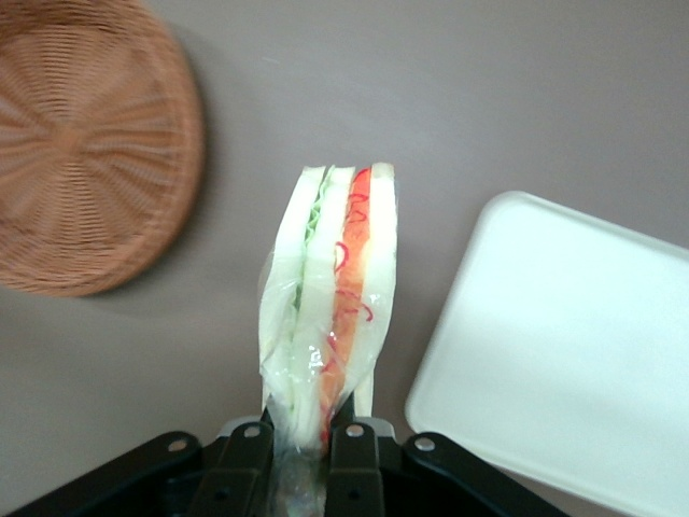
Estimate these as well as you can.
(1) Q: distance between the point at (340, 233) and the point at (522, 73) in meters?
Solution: Best guess: 0.303 m.
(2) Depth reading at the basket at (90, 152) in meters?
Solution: It's 0.406 m away.
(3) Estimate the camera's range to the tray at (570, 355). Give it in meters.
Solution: Roughly 0.413 m from the viewpoint.
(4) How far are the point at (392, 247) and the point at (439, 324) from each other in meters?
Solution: It's about 0.259 m.
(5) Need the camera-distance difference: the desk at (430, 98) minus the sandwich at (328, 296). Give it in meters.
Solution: About 0.226 m further away.
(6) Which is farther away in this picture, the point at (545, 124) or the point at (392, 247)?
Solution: the point at (545, 124)
